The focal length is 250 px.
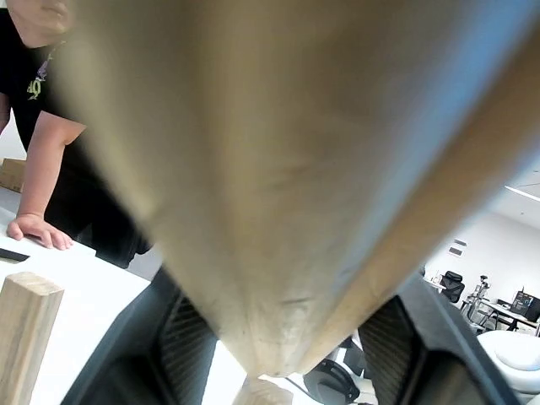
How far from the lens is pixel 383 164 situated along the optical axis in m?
0.035

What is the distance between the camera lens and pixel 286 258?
0.047 metres

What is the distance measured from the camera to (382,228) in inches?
1.76

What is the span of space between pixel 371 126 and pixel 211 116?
23 mm

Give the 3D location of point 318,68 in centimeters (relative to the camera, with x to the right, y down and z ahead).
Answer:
(0.5, -2.1, 3.6)

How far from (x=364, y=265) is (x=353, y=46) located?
0.037 meters

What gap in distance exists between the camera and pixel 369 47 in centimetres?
3.5

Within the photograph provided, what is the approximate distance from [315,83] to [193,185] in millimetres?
22

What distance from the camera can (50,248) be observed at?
0.697 metres

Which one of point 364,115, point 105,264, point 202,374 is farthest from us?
point 105,264

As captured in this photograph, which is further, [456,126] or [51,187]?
[51,187]

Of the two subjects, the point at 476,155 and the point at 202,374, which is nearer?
the point at 476,155

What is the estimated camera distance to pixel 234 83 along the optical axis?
39 millimetres

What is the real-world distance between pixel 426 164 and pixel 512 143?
0.42 inches

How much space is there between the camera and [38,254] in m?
0.649

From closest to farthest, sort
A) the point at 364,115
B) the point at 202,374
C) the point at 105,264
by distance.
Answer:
the point at 364,115 < the point at 202,374 < the point at 105,264

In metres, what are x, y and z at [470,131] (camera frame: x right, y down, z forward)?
(0.027, -0.012, 0.036)

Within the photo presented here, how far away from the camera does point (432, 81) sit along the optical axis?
3.5 centimetres

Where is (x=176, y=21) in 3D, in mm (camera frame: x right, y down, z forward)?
(-19, -38, 48)

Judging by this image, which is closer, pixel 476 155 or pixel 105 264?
pixel 476 155

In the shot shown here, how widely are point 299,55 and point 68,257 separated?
87.8 centimetres

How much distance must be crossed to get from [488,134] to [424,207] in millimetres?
14

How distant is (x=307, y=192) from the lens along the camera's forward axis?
0.036 meters
